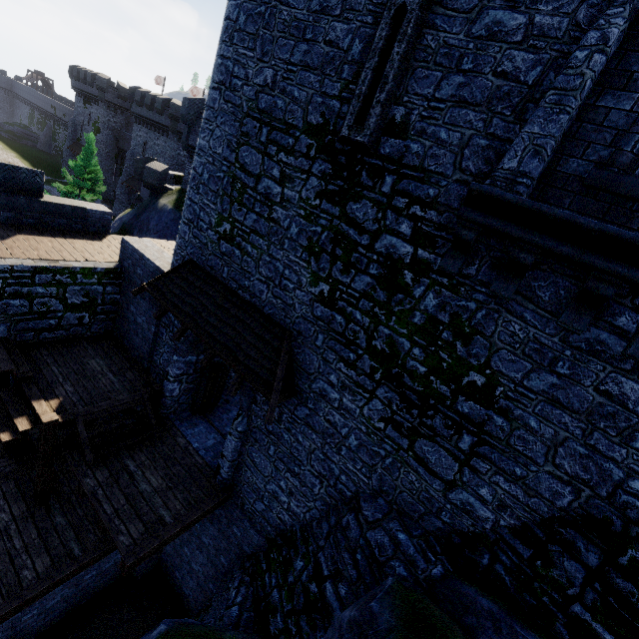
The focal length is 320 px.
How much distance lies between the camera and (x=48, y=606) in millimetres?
9594

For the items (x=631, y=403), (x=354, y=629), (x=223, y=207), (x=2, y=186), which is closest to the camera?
(x=631, y=403)

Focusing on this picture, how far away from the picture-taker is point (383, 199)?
6.12m

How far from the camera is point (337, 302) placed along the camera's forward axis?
6934mm

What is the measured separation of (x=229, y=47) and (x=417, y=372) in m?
8.97

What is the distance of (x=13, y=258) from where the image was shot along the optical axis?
9.58 metres

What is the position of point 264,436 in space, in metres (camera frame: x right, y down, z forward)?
(-1.50, 3.18, 8.67)

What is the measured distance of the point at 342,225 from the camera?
667cm

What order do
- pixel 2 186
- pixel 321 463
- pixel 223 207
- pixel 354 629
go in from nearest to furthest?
1. pixel 354 629
2. pixel 321 463
3. pixel 223 207
4. pixel 2 186

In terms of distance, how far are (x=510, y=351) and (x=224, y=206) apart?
7526 mm

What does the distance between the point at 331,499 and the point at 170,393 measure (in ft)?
21.1

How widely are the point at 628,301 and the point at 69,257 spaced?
14.4 m

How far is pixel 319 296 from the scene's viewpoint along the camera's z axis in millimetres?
7191

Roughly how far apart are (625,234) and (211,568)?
44.5 ft

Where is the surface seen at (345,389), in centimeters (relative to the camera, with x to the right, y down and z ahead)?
(58, 155, 705)

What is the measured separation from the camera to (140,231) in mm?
25672

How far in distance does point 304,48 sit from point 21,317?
11.1 metres

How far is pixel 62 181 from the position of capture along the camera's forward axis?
174ft

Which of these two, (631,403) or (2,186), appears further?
(2,186)

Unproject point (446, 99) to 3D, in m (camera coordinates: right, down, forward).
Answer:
(2.13, -3.68, 5.35)

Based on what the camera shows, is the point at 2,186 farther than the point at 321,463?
Yes

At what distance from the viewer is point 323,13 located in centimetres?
641
